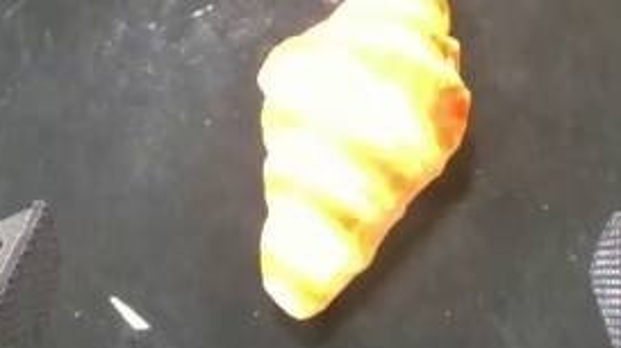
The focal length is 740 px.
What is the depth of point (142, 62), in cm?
35.6
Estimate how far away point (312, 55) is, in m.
0.28
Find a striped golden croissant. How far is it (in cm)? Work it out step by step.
Location: (362, 117)
Endpoints: (266, 144), (459, 139)
Size in pixels = sqrt((459 - 266)^2 + (144 - 139)^2) = 193 px
True size: about 7.5 cm
Depth = focal length * true size / size in pixels = 740 * 7.5 / 193 = 28.8 cm
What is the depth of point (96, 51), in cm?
36.5
